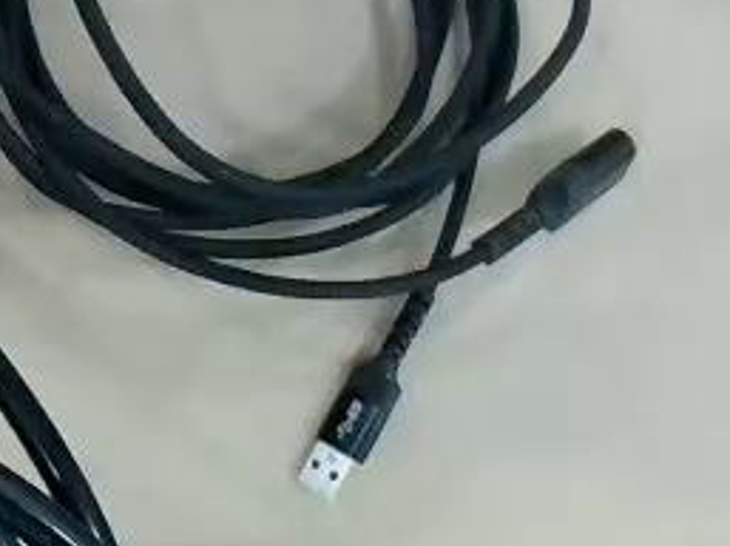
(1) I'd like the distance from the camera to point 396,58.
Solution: 260 mm
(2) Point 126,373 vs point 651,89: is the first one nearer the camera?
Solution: yes
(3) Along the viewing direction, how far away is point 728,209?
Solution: 291 mm
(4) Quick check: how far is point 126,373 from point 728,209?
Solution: 177 mm
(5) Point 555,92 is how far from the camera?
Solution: 273 mm
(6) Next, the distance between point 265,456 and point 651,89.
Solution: 148 mm
